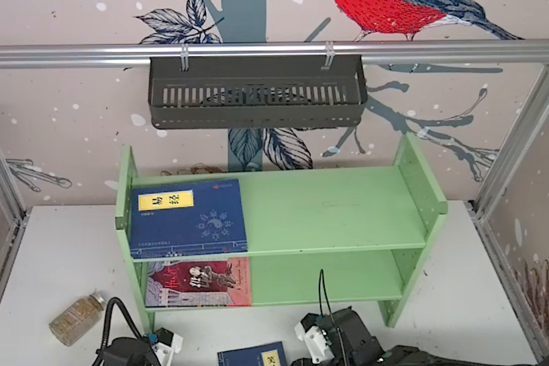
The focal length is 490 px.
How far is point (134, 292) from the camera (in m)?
0.851
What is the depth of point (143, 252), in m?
0.768
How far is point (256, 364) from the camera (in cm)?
94.3
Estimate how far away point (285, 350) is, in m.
0.969
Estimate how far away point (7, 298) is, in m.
1.072
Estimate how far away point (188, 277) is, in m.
0.925
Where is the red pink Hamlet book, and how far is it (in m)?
(182, 283), 0.925 m
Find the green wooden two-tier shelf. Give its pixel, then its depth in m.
(309, 244), 0.790 m
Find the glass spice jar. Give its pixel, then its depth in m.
(68, 326), 0.959 m
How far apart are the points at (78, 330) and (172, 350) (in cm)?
24.6
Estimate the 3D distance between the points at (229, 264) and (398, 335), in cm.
38.2
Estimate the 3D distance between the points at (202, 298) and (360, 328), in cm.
29.6
